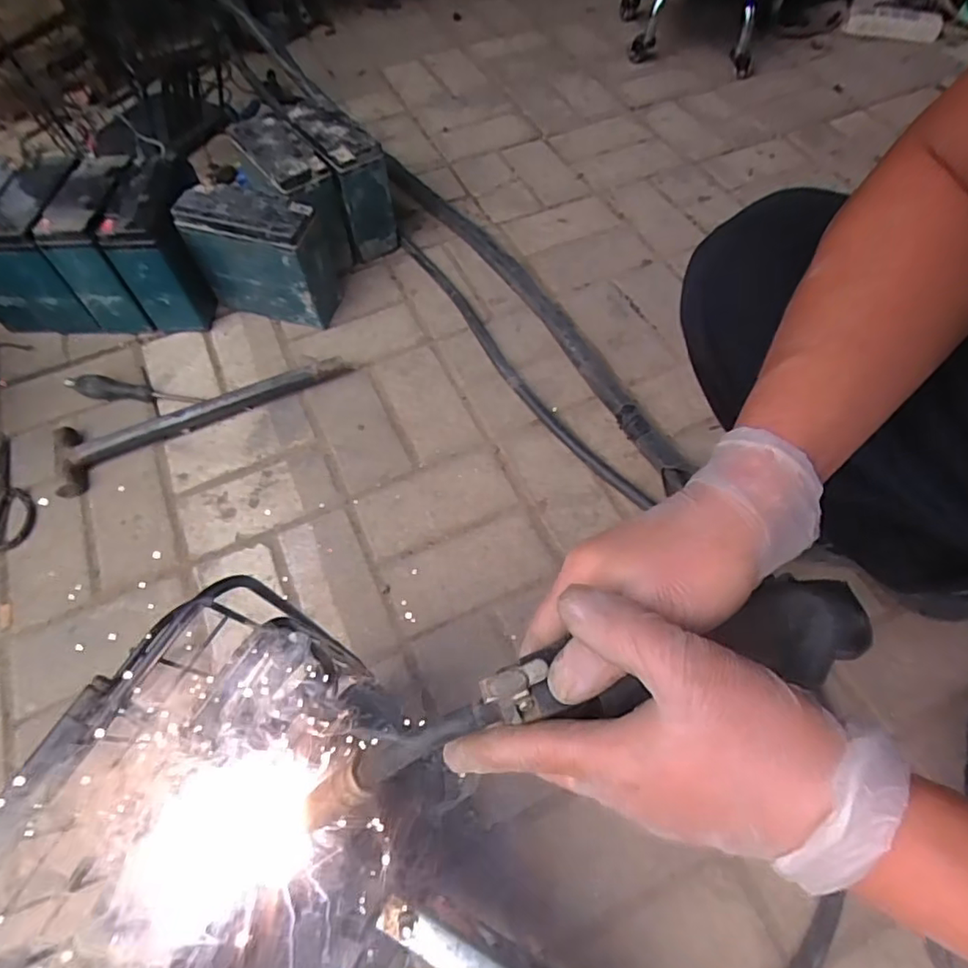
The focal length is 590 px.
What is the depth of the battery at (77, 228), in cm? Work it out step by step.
Endpoints: (85, 158), (108, 333)
Actual span ~ 24.9 cm
Span in the image = sqrt((108 - 85)**2 + (333 - 158)**2) = 177 px
Depth = focal length * actual span / span in the image = 590 * 24.9 / 177 = 83.0 cm
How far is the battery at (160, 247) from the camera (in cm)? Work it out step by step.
Endpoints: (146, 160), (174, 333)
Actual span ~ 24.8 cm
Span in the image = sqrt((174 - 146)**2 + (333 - 160)**2) = 175 px
Depth = focal length * actual span / span in the image = 590 * 24.8 / 175 = 83.6 cm
